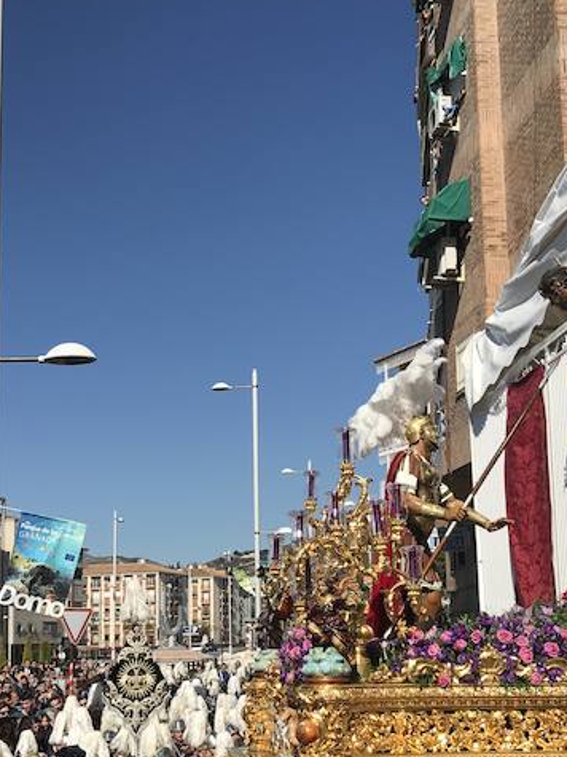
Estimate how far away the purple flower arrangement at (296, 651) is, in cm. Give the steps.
Endpoints: (304, 626), (282, 682)
Actual size ≈ 38.2 cm
Size in the image = √((304 − 282)² + (682 − 626)²) = 60 px
Focal length ≈ 1010 px
Depth = focal length × actual size / size in the image = 1010 × 38.2 / 60 = 643.0 cm
